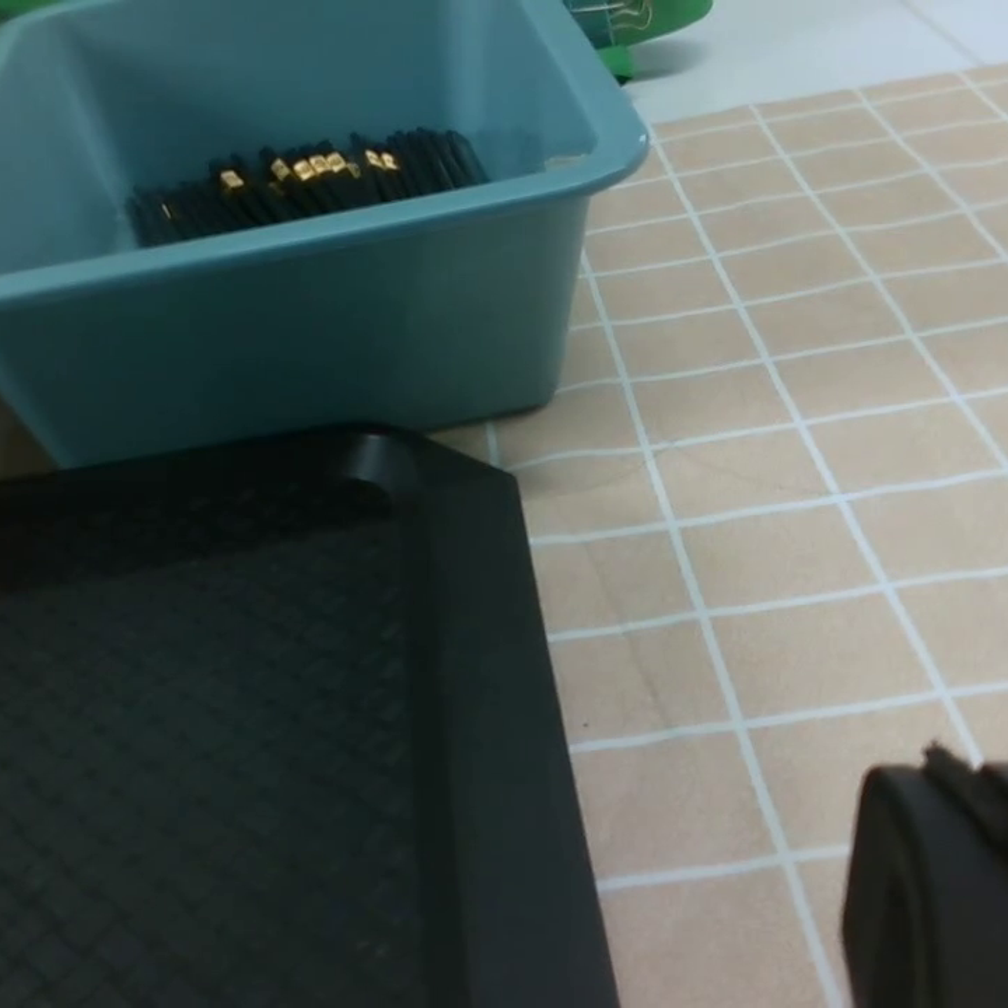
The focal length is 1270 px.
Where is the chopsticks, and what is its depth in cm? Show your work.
Location: (304, 184)
Opposite edges: (129, 213), (473, 148)
Size in pixels = √((473 − 129)² + (213 − 148)²) = 350 px
Actual size ≈ 17.0 cm
Depth = focal length × actual size / size in pixels = 1270 × 17.0 / 350 = 61.7 cm
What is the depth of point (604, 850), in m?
0.292
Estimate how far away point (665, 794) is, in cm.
30.2
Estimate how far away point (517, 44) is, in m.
0.506
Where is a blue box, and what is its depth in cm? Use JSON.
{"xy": [261, 324], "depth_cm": 38.3}
